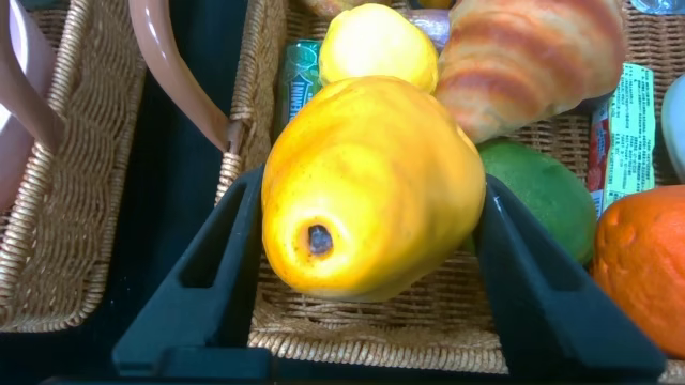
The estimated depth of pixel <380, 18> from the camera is eighteen centimetres.
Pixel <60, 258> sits eighteen centimetres from the camera.
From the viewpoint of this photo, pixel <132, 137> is twenty-three centimetres away.
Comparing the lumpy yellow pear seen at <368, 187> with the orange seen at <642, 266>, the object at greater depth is the orange.
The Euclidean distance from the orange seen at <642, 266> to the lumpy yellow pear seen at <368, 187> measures fourteen centimetres.
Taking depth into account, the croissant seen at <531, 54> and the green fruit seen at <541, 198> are six centimetres apart.
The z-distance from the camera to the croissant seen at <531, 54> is fifteen centimetres.
